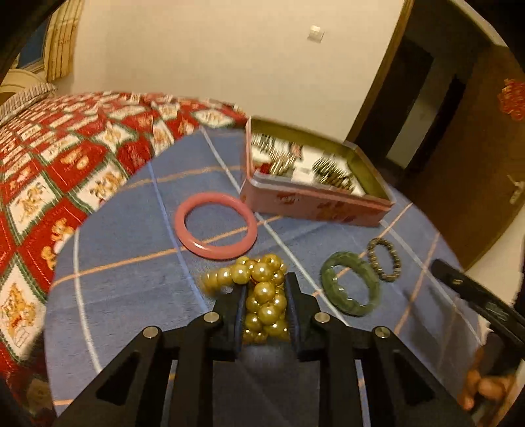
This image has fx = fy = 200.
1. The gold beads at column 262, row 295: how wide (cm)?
1.0
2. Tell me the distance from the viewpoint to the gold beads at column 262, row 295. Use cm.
9.4
